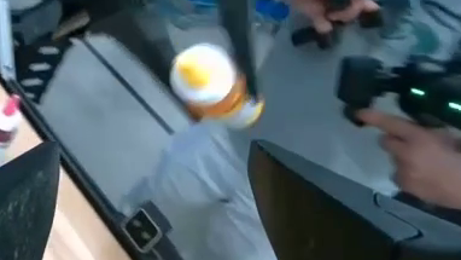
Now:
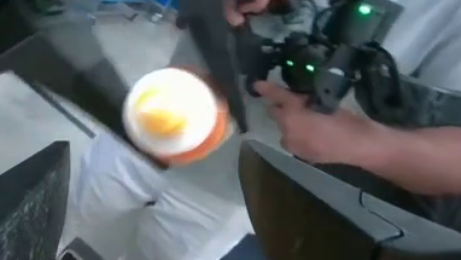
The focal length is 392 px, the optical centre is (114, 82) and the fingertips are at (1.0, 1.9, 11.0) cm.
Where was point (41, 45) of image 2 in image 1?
[126, 18]
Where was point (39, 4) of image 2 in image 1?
out of view
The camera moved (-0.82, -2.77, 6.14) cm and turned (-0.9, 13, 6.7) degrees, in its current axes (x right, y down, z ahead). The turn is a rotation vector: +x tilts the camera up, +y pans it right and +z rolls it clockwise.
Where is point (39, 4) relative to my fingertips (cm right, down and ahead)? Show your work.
In image 1: out of view, so can't triangulate
Estimated depth ≈ 14.8 cm
Right of the camera = (x - centre x) × depth / focal length = (39 - 114) × 14.8 / 392 = -2.8 cm
Down from the camera = (y - centre y) × depth / focal length = (4 - 82) × 14.8 / 392 = -2.9 cm
From the fingertips = (right, down, depth) - fingertips = (-2.8, -2.9, 14.8) - (1.0, 1.9, 11.0) = (-3.8, -4.8, 3.8) cm
Between the fingers? no
